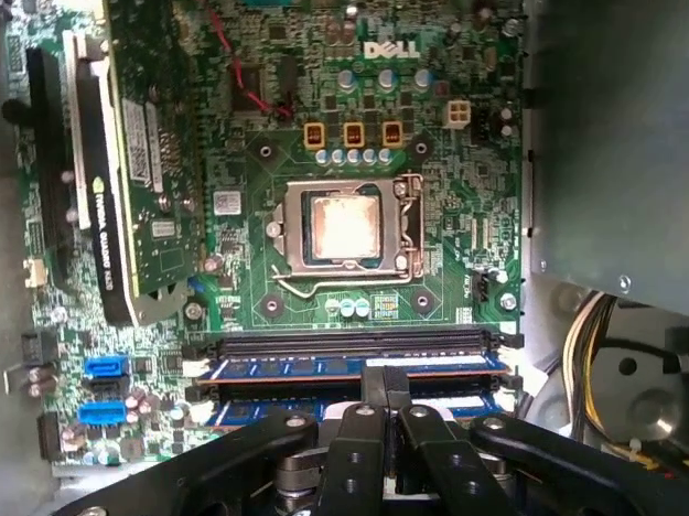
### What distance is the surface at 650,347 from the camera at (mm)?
232

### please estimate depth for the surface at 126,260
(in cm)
14.4

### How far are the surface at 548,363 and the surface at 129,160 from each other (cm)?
21.9

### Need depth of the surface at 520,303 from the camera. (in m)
0.228

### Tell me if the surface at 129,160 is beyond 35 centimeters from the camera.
nope

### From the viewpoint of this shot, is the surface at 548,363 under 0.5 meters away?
yep

